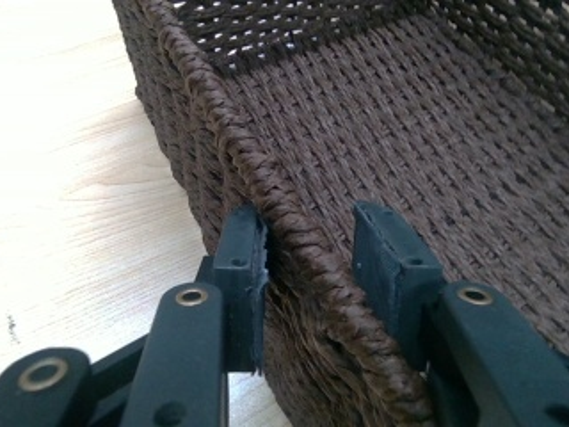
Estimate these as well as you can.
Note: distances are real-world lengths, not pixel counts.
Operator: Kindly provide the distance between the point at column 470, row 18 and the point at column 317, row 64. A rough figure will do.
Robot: About 131 mm
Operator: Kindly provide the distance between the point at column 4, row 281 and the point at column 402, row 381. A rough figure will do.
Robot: About 207 mm
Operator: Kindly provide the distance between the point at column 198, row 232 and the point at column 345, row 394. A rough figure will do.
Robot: About 148 mm
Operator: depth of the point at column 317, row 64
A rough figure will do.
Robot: About 277 mm
